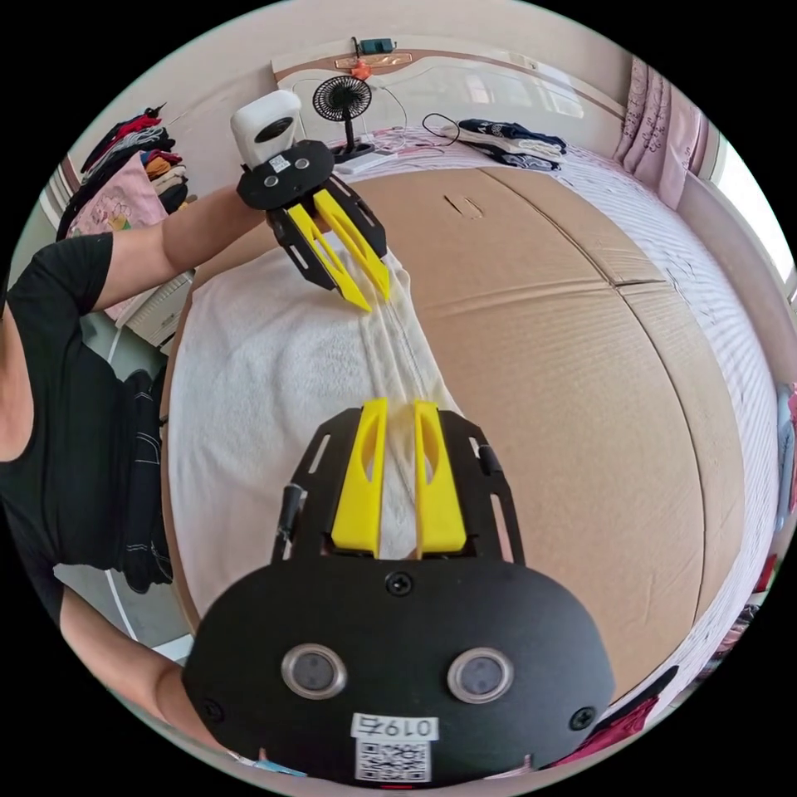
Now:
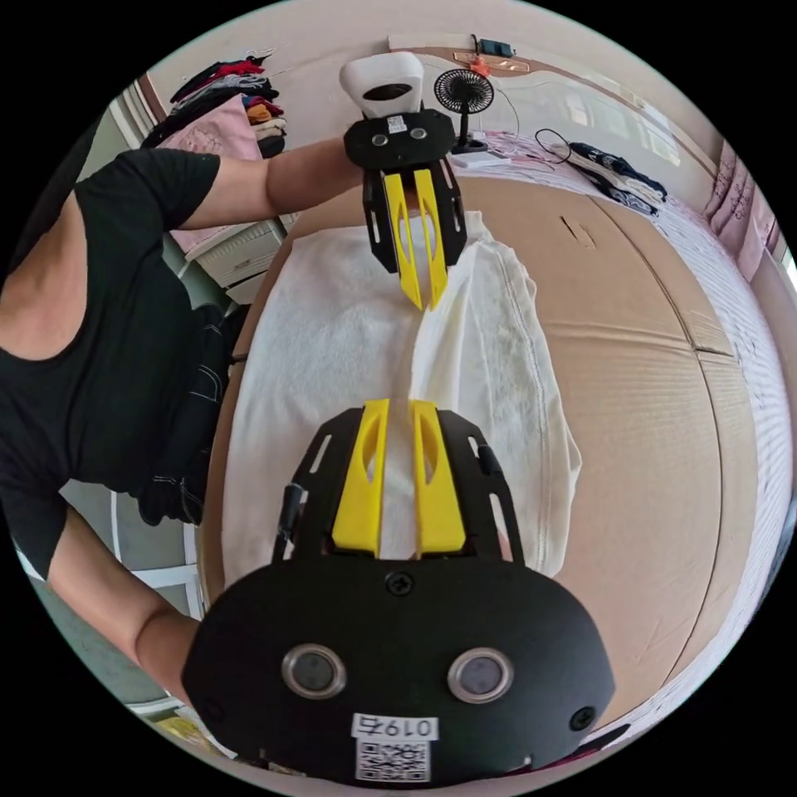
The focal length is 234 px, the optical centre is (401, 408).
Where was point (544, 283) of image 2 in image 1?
[421, 268]
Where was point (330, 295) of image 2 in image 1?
[223, 339]
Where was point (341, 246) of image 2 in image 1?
[230, 288]
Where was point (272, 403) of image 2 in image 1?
[194, 455]
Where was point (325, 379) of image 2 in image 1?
[228, 422]
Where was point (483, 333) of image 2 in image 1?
[358, 337]
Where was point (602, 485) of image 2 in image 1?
[521, 457]
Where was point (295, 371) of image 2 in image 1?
[206, 420]
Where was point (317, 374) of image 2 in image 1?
[222, 419]
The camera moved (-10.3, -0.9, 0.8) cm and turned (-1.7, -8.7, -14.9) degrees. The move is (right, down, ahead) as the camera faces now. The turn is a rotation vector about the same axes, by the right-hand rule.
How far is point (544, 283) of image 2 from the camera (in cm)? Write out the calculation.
Same point in image 1: (421, 268)
Lens distortion: too large to triangulate
Estimated depth: about 34.8 cm
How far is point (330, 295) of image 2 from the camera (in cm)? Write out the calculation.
Same point in image 1: (223, 339)
Lens distortion: too large to triangulate
Estimated depth: about 38.2 cm
